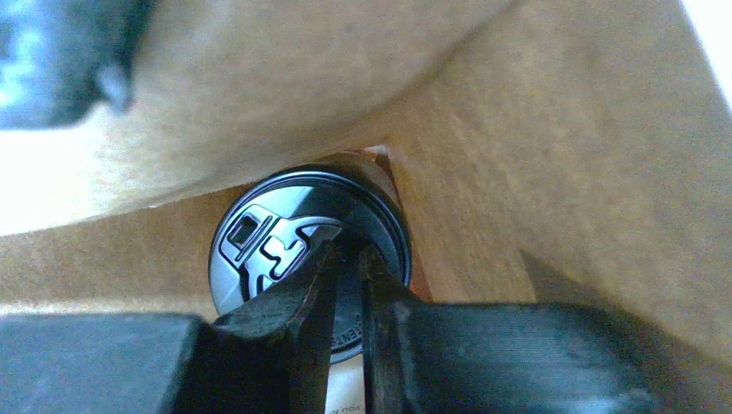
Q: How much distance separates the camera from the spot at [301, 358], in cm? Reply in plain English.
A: In this image, the depth of the spot at [301, 358] is roughly 7.6 cm.
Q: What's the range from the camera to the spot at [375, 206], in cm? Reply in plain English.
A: Relative to the camera, the spot at [375, 206] sits at a depth of 16.1 cm.
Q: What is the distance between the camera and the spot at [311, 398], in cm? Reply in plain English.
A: The spot at [311, 398] has a depth from the camera of 8.8 cm.
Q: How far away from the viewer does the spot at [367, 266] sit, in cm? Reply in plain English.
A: The photo places the spot at [367, 266] at a depth of 11.3 cm.
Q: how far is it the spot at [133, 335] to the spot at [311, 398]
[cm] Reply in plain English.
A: The 3D distance between the spot at [133, 335] and the spot at [311, 398] comes to 6.5 cm.
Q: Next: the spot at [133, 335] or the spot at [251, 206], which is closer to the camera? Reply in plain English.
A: Of the spot at [251, 206] and the spot at [133, 335], the one nearer the lens is the spot at [133, 335].
